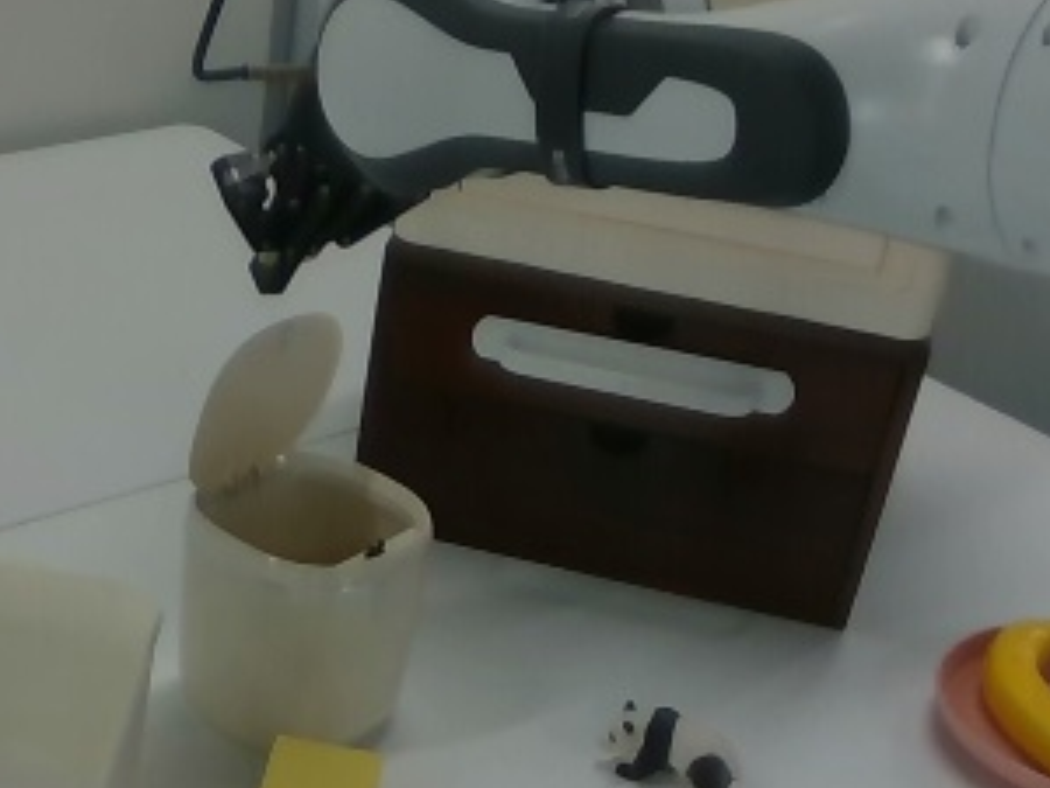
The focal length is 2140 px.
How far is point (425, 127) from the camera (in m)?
0.857
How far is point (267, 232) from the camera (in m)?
1.131
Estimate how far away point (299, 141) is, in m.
1.072
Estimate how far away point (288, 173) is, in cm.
109.0
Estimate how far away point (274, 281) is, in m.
1.179
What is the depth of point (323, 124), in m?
1.054
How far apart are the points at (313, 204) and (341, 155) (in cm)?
5.4
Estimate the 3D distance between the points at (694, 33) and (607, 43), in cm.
3.5
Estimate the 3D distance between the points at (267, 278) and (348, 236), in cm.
5.2
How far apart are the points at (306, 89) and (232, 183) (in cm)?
6.2
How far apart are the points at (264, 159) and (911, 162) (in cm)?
42.7
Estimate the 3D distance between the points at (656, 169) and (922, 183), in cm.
9.7
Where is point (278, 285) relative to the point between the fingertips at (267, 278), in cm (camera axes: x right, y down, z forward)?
0.6, 0.5, -0.7
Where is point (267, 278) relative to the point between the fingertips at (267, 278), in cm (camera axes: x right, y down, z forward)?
0.0, 0.3, -1.5
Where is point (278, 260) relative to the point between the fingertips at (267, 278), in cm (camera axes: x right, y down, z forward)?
0.5, -0.5, -2.8
